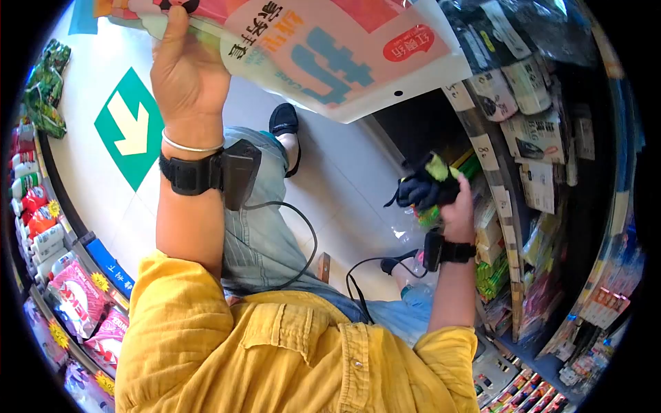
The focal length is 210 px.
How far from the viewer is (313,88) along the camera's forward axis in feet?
0.577

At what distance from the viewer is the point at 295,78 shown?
0.164 m

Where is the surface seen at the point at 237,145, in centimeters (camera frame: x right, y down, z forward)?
(-8.2, -4.6, 17.2)

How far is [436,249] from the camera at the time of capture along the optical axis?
0.333m

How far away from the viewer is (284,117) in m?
0.574

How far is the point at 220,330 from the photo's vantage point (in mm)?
153

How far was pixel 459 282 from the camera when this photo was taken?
29.2 centimetres

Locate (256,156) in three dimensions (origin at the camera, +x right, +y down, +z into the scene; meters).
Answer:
(-0.064, -0.036, 0.176)

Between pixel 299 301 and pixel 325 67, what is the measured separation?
11.53 inches

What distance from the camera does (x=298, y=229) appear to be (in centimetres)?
68.2

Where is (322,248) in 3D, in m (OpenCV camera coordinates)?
(-0.025, 0.181, 0.735)

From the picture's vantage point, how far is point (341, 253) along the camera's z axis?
29.94 inches

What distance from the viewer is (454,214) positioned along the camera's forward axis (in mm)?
343
